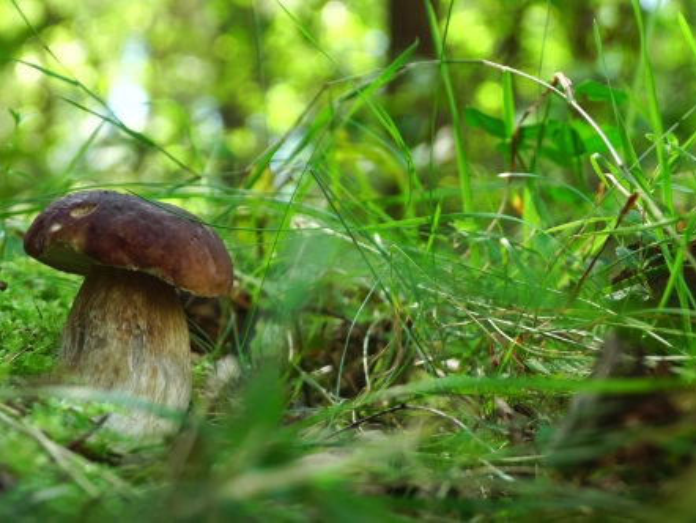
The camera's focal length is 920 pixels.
Q1. checking depth order, the mushroom @ (129, 295) or the spot at (614, 400) nearer the camera?
A1. Should be the spot at (614, 400).

Q2. whether the spot at (298, 268) is farther from the viewer than the brown mushroom cap @ (131, 240)
A2. yes

Q3. Give me the range from the camera to the spot at (139, 367).
A3. Roughly 403 millimeters from the viewpoint.

